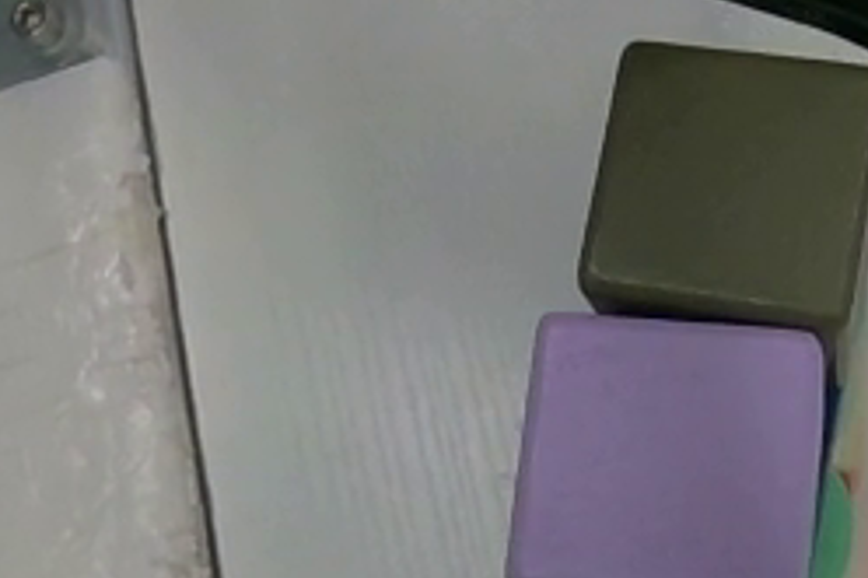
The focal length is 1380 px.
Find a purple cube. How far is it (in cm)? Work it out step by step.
Pixel: (670, 460)
Endpoints: (522, 453), (818, 483)
Size in pixels = √((818 - 522)² + (483 - 453)²) = 298 px
Real size ≈ 3.0 cm
Distance = focal length × real size / size in pixels = 1380 × 3.0 / 298 = 13.9 cm
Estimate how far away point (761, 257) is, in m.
0.141
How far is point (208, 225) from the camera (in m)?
0.301
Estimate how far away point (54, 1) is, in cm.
31.0
